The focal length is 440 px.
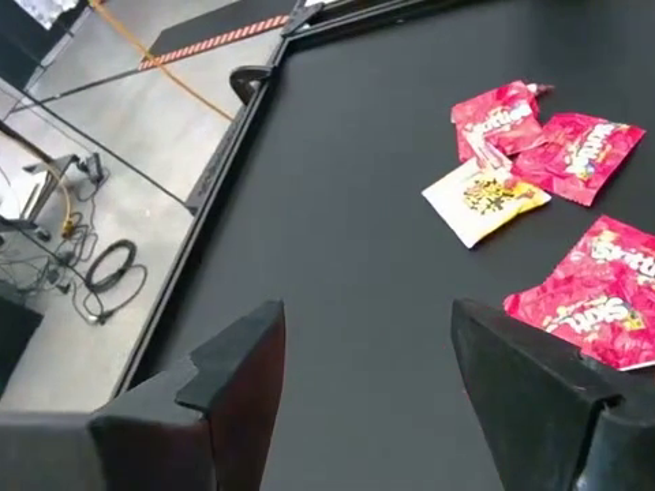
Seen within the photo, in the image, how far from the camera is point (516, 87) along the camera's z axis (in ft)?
1.324

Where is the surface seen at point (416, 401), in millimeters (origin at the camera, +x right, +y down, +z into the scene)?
(64, 112, 316)

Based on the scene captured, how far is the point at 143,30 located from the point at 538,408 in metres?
4.523

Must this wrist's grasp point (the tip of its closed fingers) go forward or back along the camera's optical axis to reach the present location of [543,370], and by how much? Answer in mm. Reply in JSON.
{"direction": "back", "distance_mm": 41}

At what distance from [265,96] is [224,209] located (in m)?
0.188

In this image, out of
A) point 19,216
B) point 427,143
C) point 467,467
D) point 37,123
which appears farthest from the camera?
point 37,123

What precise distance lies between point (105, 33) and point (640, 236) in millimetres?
5161

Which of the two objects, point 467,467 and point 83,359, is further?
point 83,359

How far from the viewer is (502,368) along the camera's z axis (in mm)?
81

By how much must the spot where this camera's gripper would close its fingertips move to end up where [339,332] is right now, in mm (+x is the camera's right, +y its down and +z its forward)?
(0, 54, 268)

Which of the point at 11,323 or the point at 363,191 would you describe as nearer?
the point at 363,191

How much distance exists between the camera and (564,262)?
12.46 inches

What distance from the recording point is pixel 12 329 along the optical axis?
2104 millimetres

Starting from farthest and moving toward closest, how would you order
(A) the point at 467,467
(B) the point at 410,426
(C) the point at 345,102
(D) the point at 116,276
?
(D) the point at 116,276, (C) the point at 345,102, (B) the point at 410,426, (A) the point at 467,467

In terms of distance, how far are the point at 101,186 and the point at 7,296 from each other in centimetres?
84.7

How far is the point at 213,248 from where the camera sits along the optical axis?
514 mm

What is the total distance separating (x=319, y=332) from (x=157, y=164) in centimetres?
238.0

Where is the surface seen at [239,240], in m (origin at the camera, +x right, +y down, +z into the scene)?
(-0.099, -0.005, 0.500)

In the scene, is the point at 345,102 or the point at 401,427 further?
the point at 345,102

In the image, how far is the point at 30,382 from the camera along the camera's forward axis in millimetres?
1983

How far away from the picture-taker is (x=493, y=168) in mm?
376

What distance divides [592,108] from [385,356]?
0.276 m

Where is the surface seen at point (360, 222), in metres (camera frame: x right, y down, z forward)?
(0.032, -0.022, 0.430)

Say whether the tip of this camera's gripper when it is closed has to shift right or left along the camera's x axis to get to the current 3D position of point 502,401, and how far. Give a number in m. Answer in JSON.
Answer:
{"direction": "right", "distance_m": 0.022}

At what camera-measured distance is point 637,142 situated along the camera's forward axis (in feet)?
1.123

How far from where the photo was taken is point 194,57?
9.832 ft

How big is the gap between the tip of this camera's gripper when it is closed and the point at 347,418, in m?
0.249
